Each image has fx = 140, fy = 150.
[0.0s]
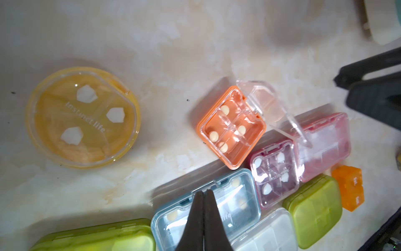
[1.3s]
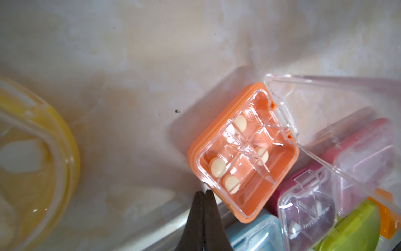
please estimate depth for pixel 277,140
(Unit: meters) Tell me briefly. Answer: Somewhere near 0.111 m.
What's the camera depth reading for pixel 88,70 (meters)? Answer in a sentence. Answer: I'd say 0.069 m.
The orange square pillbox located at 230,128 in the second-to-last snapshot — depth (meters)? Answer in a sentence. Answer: It's about 0.167 m away.
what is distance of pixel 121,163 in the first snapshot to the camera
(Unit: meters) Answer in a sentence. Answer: I'd estimate 0.136 m.
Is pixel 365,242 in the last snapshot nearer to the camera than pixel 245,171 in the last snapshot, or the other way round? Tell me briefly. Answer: Should be pixel 245,171 in the last snapshot.
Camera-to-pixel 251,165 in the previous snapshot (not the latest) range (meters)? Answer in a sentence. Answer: It's 0.167 m away.
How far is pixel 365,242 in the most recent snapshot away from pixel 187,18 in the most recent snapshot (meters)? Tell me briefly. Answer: Looks like 0.276 m.
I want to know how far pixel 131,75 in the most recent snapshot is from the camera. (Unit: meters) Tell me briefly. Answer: Somewhere near 0.076 m.
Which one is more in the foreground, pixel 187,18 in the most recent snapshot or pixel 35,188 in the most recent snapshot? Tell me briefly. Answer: Pixel 35,188 in the most recent snapshot, it seems.
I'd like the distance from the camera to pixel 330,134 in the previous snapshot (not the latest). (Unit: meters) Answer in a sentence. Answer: Its depth is about 0.206 m.
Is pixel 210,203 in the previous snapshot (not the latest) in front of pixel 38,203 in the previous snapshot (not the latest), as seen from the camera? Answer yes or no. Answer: yes
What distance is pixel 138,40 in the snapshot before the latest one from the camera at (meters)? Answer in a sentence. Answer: Its depth is about 0.137 m.
